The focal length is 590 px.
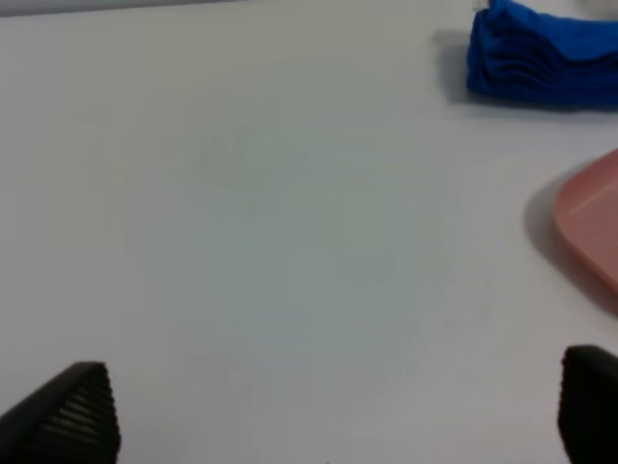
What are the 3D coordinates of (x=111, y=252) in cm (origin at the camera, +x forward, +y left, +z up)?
(41.1, 13.7, -1.7)

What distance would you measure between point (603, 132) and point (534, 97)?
0.06m

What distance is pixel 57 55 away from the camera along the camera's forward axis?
52.5 centimetres

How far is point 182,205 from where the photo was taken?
1.403ft

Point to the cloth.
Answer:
(541, 54)

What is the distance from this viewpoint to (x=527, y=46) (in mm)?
465

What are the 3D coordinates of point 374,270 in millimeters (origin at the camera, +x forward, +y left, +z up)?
(398, -45, -28)

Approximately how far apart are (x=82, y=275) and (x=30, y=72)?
0.718 ft

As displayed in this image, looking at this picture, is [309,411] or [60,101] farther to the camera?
[60,101]

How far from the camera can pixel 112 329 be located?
0.38 m

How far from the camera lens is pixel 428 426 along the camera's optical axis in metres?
0.33

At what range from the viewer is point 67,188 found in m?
0.44

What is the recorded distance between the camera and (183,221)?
0.42 m

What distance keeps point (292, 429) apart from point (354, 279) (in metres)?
0.10

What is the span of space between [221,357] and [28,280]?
149 mm

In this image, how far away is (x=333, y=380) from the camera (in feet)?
1.15
